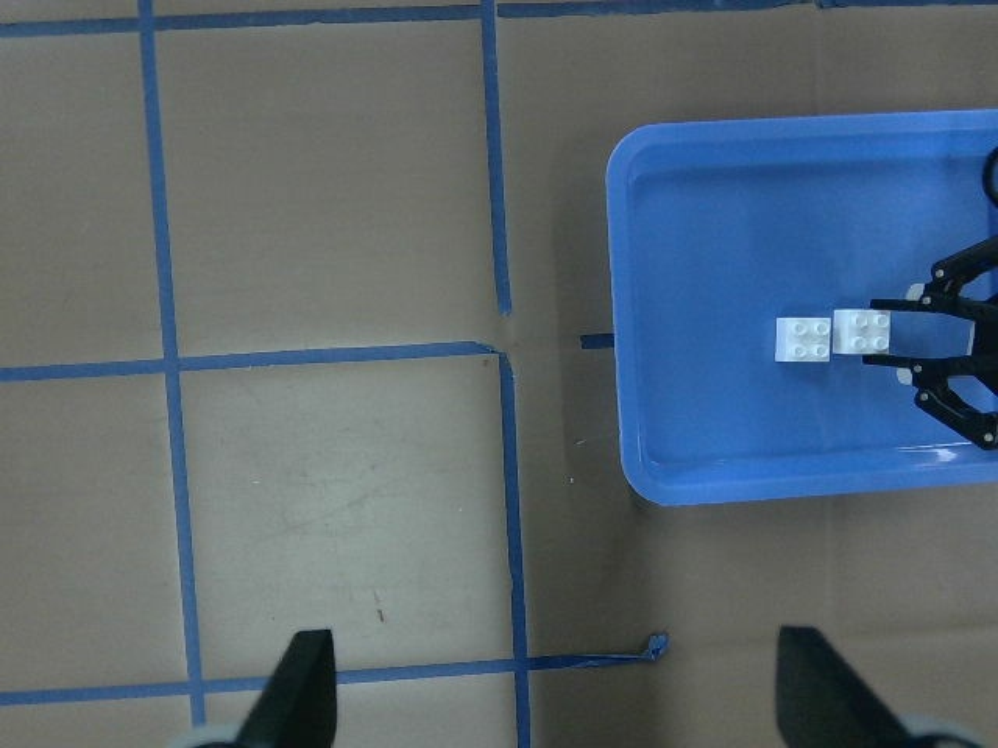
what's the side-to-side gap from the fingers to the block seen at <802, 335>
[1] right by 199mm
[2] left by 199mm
1
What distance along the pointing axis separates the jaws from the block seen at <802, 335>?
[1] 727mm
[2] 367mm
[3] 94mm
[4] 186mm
2
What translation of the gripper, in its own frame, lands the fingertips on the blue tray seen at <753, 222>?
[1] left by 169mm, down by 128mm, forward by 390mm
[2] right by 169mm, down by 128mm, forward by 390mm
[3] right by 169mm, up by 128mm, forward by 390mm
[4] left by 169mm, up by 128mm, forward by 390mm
3
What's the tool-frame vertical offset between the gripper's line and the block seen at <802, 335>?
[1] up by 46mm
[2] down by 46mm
1
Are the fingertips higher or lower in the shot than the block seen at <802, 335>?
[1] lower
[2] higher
1
